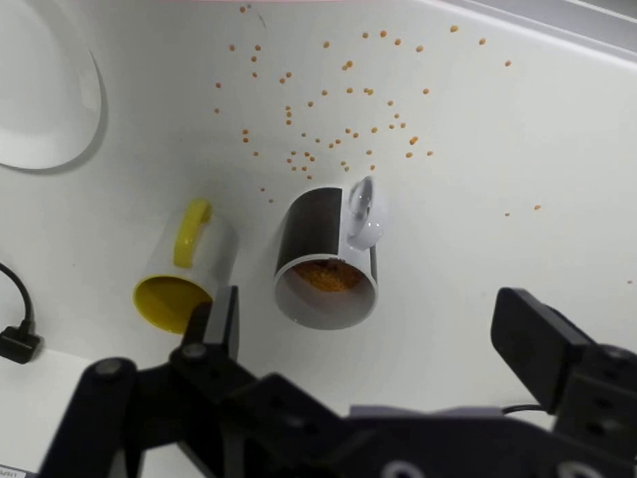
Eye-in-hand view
The estimated width of the black-and-white mug @ (325, 287) is 8 cm.
The estimate for the length of the black-and-white mug @ (325, 287) is 13 cm.
